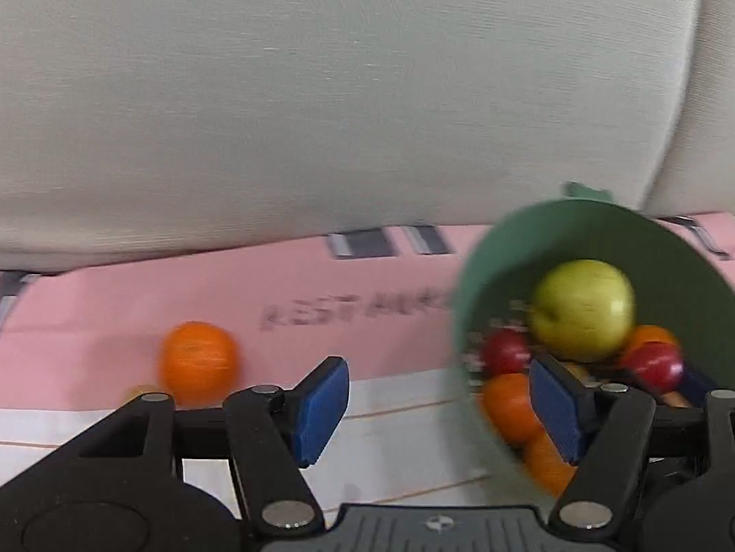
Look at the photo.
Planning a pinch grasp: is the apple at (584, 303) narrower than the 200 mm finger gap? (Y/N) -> Y
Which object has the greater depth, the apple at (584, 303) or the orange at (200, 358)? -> apple
